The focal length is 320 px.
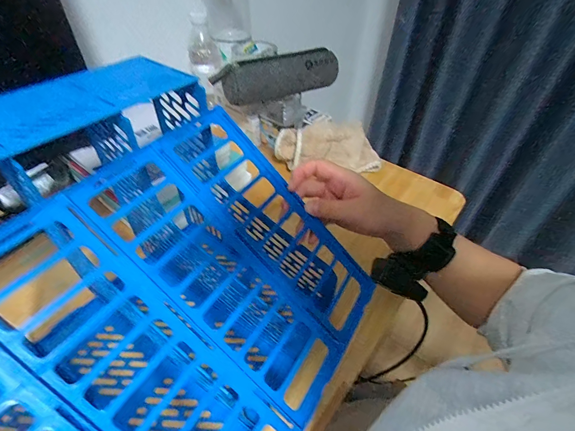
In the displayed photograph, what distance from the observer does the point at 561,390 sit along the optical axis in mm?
165

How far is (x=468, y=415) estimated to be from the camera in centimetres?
18.0

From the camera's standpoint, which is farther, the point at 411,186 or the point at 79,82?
the point at 411,186

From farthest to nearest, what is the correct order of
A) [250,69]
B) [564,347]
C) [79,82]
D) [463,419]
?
1. [250,69]
2. [79,82]
3. [564,347]
4. [463,419]

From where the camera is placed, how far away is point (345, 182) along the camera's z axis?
326 mm

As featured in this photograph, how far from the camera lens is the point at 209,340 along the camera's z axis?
24.0cm

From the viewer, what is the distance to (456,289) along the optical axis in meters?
0.376

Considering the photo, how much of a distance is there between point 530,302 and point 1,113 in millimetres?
471

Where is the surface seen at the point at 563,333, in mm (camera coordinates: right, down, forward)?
(186, 79, 215)

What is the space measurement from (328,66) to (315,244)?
1.230 feet

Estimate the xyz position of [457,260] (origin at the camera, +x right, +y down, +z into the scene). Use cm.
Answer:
(19.1, 5.0, 35.9)

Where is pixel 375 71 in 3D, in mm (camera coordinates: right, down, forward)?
(405, -662, 1468)

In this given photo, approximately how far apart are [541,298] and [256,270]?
262 mm

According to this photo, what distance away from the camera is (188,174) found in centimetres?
27.8

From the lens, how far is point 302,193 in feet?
1.136

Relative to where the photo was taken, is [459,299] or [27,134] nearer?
[27,134]

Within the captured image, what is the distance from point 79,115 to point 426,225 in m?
0.341

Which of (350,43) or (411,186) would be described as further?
(350,43)

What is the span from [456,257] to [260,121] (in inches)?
16.80

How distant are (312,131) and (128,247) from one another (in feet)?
1.347

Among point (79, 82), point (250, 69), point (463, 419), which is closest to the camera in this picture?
point (463, 419)

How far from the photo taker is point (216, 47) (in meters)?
0.641

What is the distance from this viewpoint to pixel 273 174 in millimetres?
322
